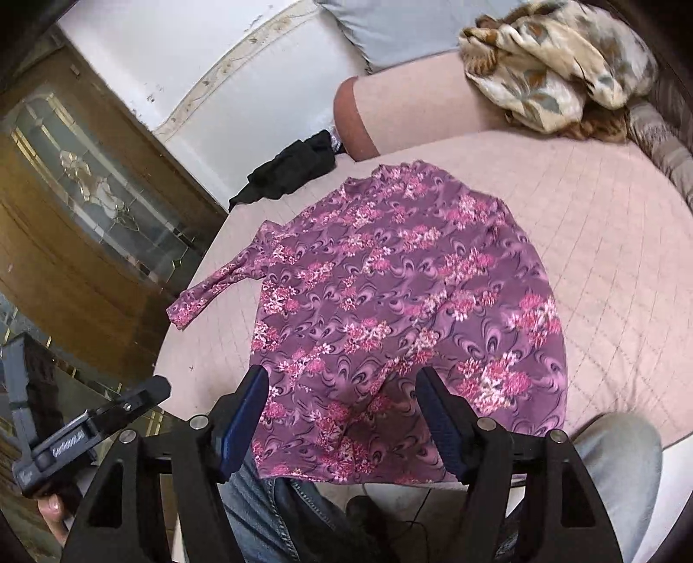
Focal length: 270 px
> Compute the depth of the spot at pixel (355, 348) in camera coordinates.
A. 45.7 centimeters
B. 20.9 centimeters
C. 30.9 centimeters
C. 30.9 centimeters
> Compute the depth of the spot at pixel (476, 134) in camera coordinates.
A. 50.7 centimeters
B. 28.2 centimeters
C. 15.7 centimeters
A. 50.7 centimeters
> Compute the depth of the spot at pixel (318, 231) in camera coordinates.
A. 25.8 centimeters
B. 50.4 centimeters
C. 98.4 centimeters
B. 50.4 centimeters
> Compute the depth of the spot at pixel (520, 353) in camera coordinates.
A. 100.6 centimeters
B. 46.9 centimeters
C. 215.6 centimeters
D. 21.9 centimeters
D. 21.9 centimeters
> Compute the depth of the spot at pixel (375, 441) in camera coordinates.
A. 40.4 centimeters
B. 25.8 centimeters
B. 25.8 centimeters
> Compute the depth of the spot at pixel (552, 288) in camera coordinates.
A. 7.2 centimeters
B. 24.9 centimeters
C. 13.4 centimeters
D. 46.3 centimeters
B. 24.9 centimeters
